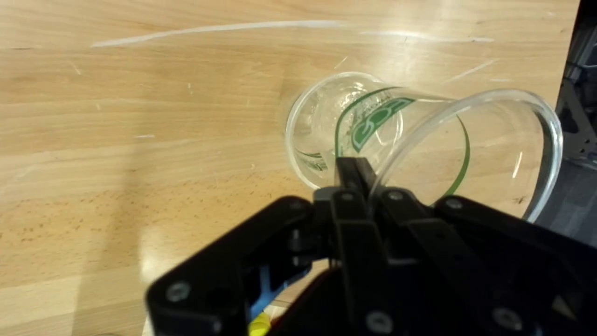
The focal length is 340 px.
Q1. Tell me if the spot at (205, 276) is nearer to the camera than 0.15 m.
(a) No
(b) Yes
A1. b

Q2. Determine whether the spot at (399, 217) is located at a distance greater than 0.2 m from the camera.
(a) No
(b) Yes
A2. a

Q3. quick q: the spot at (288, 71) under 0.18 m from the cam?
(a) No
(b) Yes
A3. a

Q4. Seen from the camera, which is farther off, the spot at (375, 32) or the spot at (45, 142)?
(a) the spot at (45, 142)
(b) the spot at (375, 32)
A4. b

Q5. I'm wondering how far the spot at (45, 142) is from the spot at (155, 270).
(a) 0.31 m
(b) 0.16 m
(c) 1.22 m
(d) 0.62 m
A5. b

